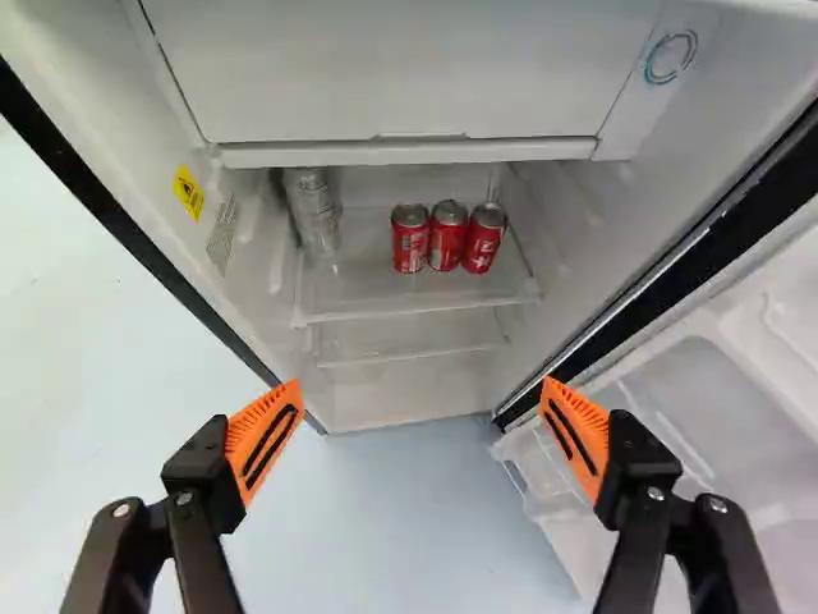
I'm curious how wide the red soda can at pixel (450, 218) is.
[A] 8 millimetres [B] 50 millimetres [C] 15 millimetres [D] 28 millimetres
B
how big is the red soda can at pixel (450, 218) lengthwise
[A] 55 millimetres [B] 110 millimetres [C] 27 millimetres [D] 220 millimetres
B
What distance is there between the red soda can at pixel (450, 218) and the silver can at pixel (311, 195)?
[A] 397 millimetres [B] 194 millimetres
B
Seen from the camera, which is farther off, the red soda can at pixel (450, 218) or the fridge?
[A] the fridge [B] the red soda can
B
